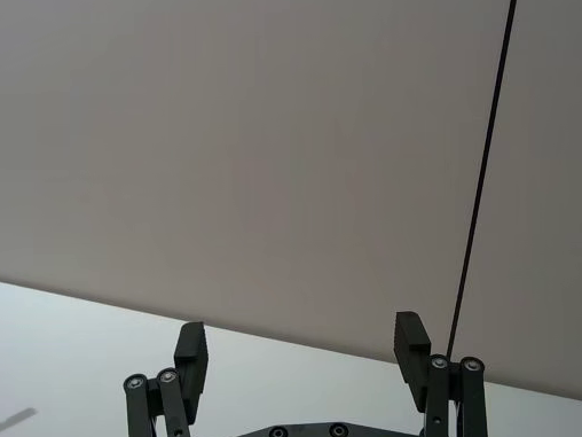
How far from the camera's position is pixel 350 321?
45.9 cm

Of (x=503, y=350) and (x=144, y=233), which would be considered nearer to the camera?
(x=503, y=350)

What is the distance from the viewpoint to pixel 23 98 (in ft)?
1.56

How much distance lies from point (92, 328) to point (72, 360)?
50mm

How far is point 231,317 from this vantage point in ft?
1.65

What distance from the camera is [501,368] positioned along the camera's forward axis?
0.43 metres

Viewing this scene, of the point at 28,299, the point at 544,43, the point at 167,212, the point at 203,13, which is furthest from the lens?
the point at 28,299

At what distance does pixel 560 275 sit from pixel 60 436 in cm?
44.0

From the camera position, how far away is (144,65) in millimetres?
420

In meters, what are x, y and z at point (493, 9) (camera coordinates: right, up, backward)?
(0.145, 0.150, -0.321)

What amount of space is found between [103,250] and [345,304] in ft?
0.94

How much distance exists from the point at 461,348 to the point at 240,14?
14.35 inches

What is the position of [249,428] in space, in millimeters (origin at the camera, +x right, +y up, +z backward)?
(-36, -179, -385)

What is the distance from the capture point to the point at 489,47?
33.0 cm

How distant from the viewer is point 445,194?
0.38 meters

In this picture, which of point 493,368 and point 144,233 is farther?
point 144,233

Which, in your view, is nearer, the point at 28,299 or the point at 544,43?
the point at 544,43

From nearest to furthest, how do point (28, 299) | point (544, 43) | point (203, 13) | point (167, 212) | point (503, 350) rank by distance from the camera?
point (544, 43) < point (203, 13) < point (503, 350) < point (167, 212) < point (28, 299)

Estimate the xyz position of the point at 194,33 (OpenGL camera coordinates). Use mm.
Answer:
(-85, 163, -394)

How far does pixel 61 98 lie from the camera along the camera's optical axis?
0.46 metres

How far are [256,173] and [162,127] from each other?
104 mm

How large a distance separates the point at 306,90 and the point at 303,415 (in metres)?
0.28

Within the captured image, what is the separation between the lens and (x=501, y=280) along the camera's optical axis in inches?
15.55
